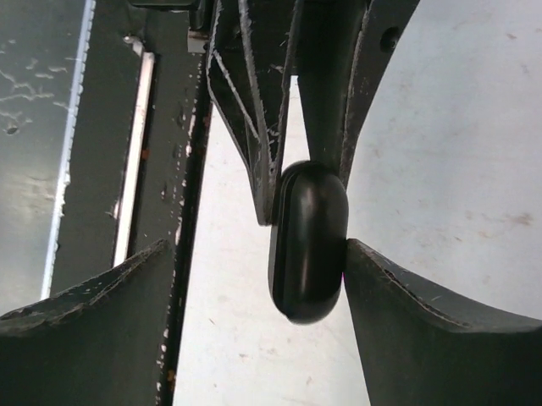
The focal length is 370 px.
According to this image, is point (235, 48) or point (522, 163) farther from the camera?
point (522, 163)

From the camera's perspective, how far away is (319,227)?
141mm

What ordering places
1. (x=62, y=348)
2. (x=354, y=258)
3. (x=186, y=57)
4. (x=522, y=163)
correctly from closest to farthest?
(x=62, y=348) → (x=354, y=258) → (x=522, y=163) → (x=186, y=57)

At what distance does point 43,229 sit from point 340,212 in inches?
12.27

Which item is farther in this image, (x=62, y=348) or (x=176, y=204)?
(x=176, y=204)

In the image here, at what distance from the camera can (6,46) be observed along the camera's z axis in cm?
35.9

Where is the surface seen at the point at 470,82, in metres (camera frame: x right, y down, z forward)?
(0.166, -0.101, 0.308)

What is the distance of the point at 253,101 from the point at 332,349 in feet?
0.78

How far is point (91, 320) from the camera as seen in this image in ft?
0.25

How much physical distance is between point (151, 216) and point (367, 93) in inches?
9.57

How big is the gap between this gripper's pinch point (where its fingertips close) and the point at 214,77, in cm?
8.2

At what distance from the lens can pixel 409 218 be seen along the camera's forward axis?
0.30 metres

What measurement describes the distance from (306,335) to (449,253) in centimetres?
13.5

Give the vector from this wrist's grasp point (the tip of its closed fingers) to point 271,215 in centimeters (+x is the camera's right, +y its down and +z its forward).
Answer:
(0.7, -1.3, 0.9)

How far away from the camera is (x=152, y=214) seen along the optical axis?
32.8 centimetres

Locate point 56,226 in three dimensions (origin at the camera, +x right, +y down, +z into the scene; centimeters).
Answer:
(-20.3, 2.2, 33.6)

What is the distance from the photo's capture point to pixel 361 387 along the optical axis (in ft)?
0.98

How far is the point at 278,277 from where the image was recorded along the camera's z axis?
0.15 metres

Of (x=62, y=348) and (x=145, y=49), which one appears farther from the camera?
(x=145, y=49)

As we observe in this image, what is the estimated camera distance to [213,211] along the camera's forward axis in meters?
0.32

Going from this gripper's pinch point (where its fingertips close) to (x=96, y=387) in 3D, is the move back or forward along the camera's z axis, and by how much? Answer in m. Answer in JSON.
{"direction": "back", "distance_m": 0.070}

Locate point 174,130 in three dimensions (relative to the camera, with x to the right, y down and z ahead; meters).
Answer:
(-0.090, -0.067, 0.333)

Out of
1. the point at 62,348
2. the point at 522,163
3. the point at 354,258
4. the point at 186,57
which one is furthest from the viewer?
the point at 186,57

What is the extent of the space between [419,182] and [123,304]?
26.9 centimetres

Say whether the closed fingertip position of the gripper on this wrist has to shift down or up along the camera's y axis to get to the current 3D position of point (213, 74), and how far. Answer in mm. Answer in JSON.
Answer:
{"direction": "up", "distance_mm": 78}

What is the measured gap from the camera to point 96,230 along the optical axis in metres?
0.33

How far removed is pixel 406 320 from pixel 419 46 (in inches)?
11.71
